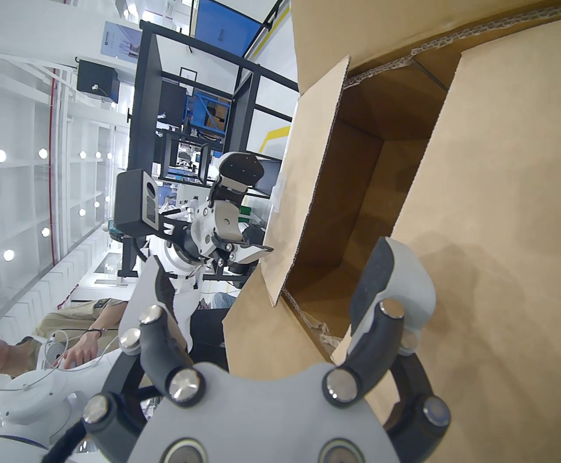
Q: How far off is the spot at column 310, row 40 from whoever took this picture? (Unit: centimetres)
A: 21.1 centimetres
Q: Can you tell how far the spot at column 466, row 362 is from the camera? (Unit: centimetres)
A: 9.1 centimetres
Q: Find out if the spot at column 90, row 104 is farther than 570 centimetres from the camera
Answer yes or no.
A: no
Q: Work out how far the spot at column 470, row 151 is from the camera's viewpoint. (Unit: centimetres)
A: 9.8 centimetres
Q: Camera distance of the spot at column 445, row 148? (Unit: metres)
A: 0.109 metres
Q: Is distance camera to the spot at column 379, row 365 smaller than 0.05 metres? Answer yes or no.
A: no
